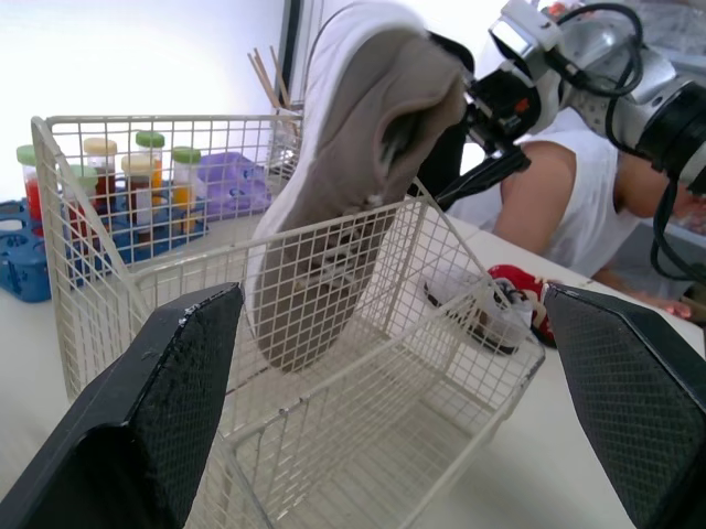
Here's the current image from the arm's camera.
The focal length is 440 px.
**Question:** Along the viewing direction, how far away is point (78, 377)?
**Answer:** ~11.2 inches

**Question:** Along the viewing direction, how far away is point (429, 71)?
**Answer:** ~10.4 inches

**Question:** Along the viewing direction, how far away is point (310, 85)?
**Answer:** ~11.7 inches

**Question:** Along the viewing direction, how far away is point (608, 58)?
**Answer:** ~13.0 inches

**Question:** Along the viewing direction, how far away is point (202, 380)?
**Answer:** ~3.0 inches

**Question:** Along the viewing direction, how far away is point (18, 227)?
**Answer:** ~17.6 inches

